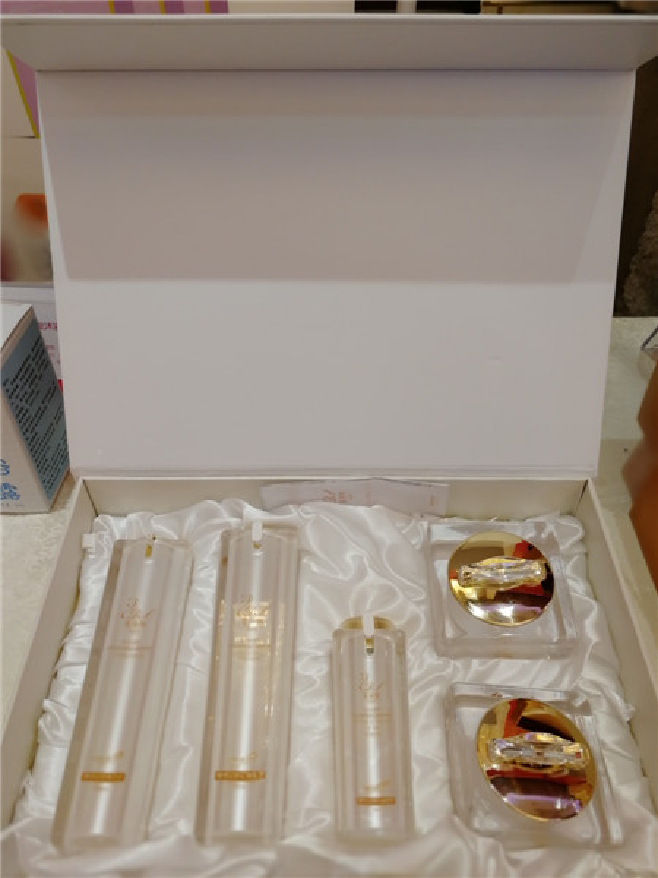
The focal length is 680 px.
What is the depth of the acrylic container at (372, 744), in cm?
35.6
